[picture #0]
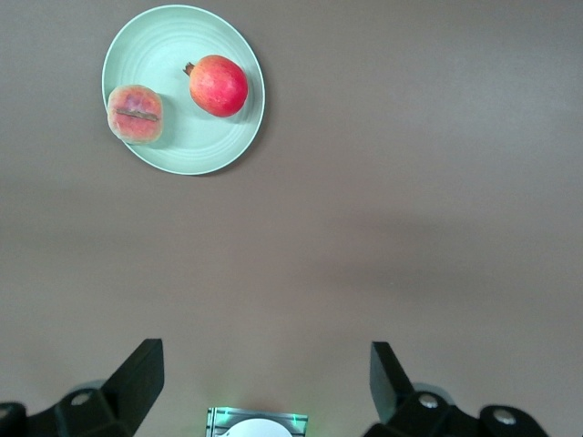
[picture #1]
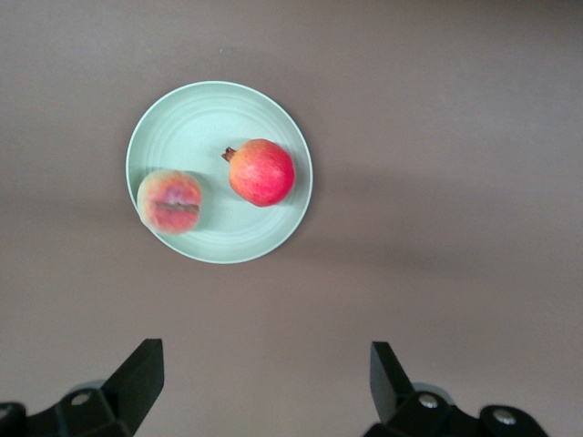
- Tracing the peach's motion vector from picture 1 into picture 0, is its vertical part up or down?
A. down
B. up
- B. up
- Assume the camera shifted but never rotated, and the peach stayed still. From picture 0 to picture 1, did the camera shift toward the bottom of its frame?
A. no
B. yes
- A. no
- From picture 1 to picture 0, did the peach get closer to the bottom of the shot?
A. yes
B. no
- B. no
